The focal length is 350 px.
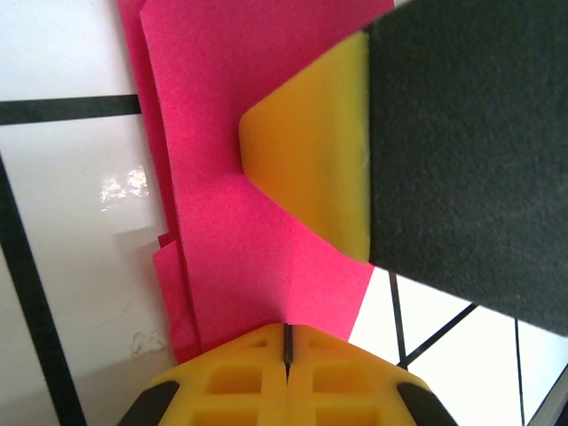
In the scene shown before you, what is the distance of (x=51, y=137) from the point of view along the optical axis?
0.208 feet

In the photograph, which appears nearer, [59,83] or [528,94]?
[528,94]

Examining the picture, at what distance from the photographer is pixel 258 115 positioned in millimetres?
72

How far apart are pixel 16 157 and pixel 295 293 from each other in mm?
69

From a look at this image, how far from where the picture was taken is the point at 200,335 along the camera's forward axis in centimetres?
8.1

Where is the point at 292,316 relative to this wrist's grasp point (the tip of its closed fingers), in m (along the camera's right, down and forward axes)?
(0.001, -0.006, 0.003)

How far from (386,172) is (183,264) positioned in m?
0.048

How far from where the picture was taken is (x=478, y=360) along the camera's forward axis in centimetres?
16.8

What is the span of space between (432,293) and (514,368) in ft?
0.338

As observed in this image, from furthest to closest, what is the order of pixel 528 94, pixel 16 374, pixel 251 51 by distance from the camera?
1. pixel 251 51
2. pixel 16 374
3. pixel 528 94

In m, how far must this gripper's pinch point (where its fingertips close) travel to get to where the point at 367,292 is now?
0.037

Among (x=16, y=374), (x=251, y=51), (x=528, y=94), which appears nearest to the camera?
(x=528, y=94)

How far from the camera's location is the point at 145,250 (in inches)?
2.93

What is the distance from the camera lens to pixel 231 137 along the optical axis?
8.2cm

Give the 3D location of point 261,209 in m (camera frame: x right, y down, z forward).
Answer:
(-0.005, -0.001, 0.088)

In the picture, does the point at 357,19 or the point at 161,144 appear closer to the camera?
the point at 161,144

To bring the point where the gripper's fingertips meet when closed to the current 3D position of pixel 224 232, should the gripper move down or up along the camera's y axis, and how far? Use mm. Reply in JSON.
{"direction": "up", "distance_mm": 30}

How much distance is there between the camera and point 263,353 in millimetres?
75

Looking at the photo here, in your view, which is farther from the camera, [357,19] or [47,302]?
[357,19]

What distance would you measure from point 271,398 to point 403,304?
0.084 meters

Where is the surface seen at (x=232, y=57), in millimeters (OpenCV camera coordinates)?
(-12, -37, 81)

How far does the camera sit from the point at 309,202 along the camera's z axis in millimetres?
64

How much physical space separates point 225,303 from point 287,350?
0.019m

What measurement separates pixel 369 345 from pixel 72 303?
92 millimetres

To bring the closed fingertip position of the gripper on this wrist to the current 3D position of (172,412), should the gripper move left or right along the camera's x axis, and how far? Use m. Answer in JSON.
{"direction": "left", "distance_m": 0.019}

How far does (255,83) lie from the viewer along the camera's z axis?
8.5cm

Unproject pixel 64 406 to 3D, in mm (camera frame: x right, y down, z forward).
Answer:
(-42, 37, 67)
